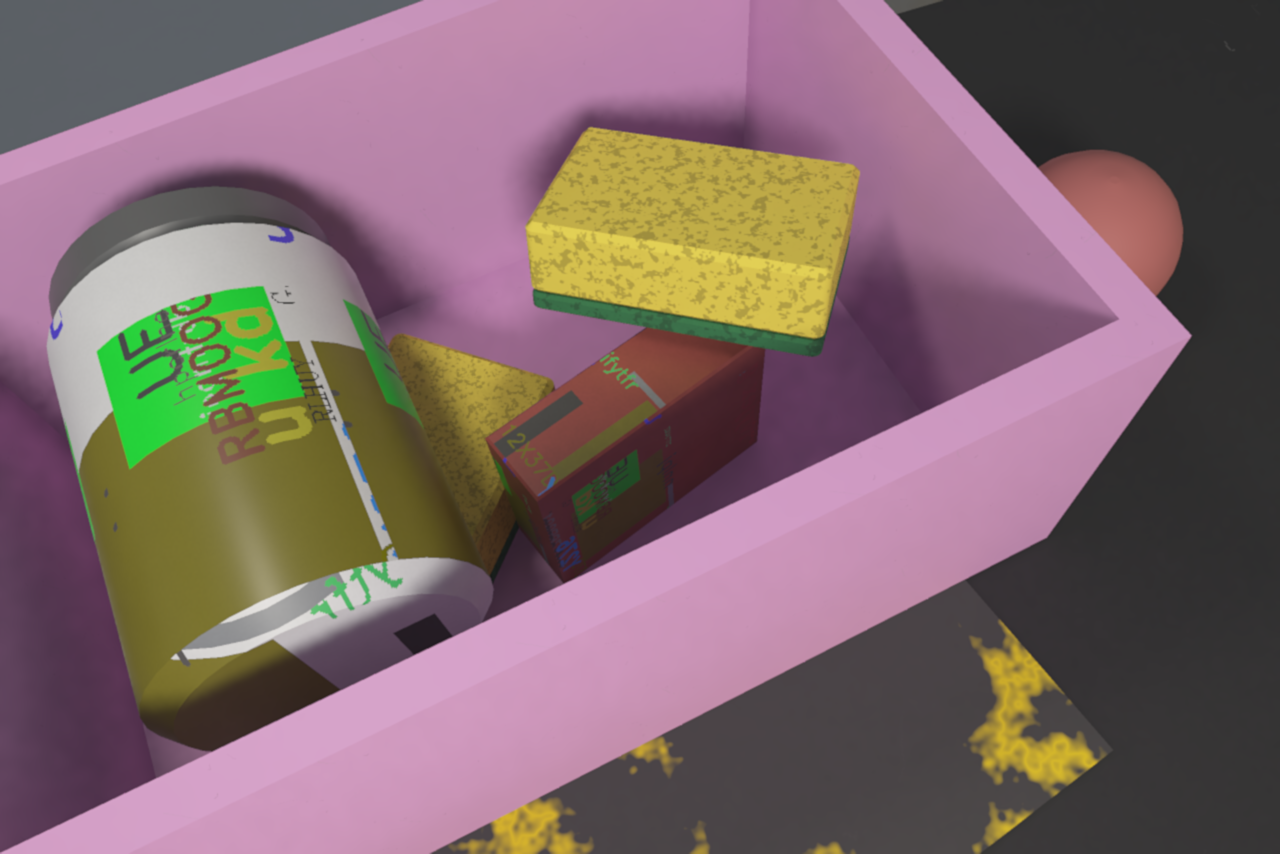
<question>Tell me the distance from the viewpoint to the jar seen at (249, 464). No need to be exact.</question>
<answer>243 millimetres.</answer>
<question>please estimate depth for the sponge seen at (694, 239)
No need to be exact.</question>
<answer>288 millimetres.</answer>
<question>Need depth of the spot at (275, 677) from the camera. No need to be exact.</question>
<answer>247 millimetres.</answer>
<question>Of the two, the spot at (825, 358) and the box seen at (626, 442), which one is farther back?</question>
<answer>The spot at (825, 358).</answer>
